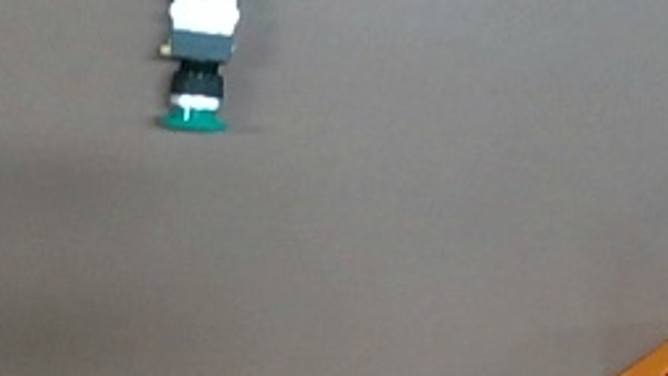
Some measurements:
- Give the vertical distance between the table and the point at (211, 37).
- It's 2.8 centimetres up.
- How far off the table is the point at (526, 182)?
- Its height is 0.0 centimetres.
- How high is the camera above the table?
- The camera is at 57.6 centimetres.
